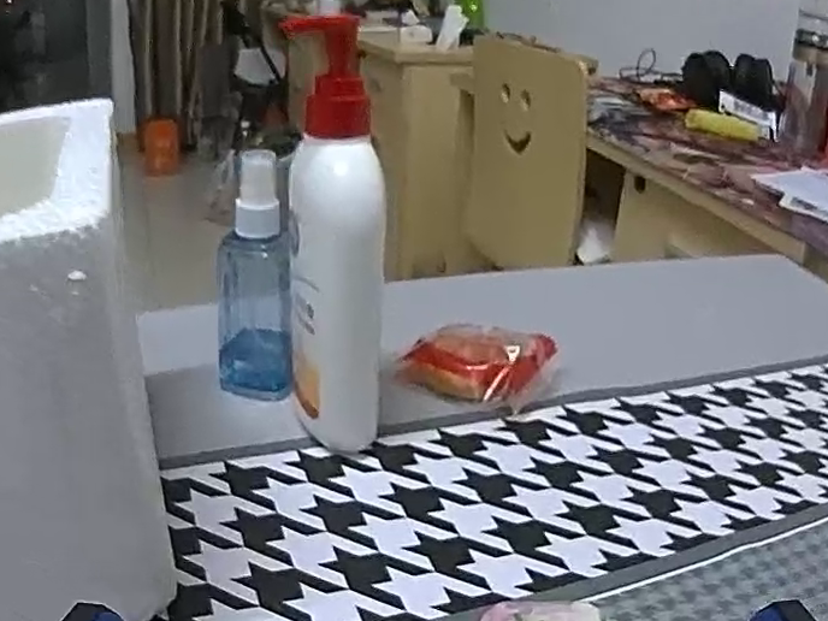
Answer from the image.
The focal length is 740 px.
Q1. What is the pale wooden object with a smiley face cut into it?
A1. A chair.

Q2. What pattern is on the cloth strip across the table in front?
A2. It has a black and white houndstooth pattern.

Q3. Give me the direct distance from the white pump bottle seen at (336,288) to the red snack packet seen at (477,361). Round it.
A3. 11 cm.

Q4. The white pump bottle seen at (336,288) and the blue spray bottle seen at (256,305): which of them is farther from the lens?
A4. The blue spray bottle.

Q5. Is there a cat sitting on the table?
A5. No, there isn't.

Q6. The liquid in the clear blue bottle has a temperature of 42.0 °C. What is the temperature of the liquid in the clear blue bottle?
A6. The liquid in the clear blue bottle is at 42.0 °C.

